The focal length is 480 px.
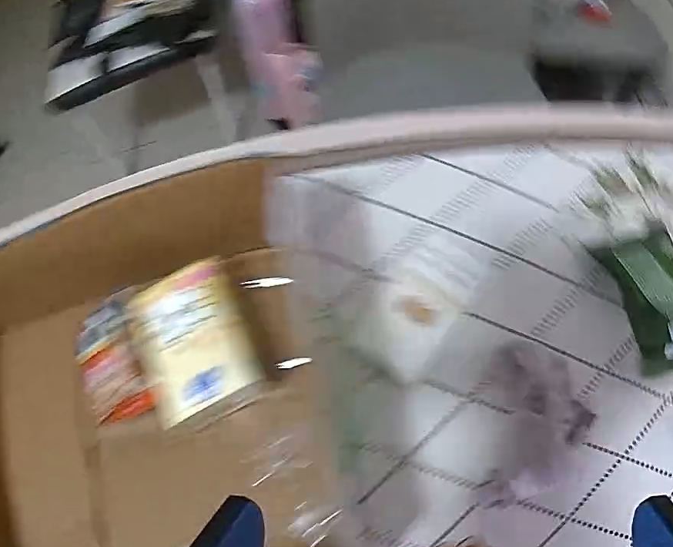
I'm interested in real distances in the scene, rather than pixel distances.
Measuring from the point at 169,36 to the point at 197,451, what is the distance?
3.049 ft

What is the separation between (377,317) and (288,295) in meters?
0.070

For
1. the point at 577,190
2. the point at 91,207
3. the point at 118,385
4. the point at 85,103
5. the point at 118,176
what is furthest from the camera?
the point at 118,176

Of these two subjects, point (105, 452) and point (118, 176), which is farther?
point (118, 176)

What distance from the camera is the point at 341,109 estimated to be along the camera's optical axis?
2.636 feet

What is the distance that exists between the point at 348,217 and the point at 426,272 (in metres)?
0.078

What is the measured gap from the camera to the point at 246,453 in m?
0.315

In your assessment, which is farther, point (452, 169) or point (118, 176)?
point (118, 176)

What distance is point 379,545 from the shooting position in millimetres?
288

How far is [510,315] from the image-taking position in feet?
1.109

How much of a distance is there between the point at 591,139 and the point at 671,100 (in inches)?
29.82

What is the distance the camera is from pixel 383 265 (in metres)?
0.362

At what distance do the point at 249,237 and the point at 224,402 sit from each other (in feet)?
0.438

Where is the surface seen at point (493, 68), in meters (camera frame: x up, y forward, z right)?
(0.403, 0.812, 0.273)

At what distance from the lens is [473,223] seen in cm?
36.9

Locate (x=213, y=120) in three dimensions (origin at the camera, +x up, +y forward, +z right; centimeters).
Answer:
(48.5, 140.6, -40.0)

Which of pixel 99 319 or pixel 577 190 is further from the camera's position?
pixel 577 190

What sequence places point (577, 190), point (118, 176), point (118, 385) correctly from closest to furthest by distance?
point (118, 385) < point (577, 190) < point (118, 176)

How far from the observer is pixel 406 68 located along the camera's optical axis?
82.1 centimetres

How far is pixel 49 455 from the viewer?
0.331 metres

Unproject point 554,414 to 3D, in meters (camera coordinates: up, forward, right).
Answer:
(-0.102, 0.306, 0.158)

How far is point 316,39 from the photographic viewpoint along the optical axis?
775 millimetres

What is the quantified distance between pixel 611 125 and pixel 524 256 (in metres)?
0.186
